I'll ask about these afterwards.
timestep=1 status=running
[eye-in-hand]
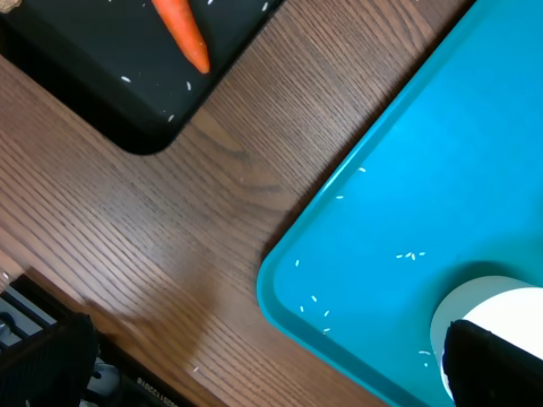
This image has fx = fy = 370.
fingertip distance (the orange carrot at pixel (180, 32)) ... 8.5 in
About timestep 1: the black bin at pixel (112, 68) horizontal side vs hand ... left
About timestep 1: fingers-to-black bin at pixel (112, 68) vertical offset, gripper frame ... 1.7 in up
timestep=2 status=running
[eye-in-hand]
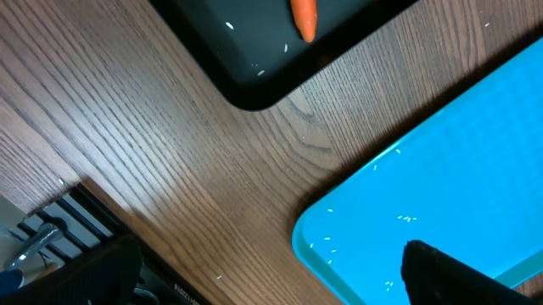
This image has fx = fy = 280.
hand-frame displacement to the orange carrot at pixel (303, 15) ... 0.9 in right, 2.9 in up and 5.7 in forward
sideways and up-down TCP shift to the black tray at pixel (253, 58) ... 0.5 in left and 1.7 in up
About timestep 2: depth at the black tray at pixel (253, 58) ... 8.4 in
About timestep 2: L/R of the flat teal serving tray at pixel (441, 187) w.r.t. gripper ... right
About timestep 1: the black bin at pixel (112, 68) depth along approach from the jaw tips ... 8.2 in
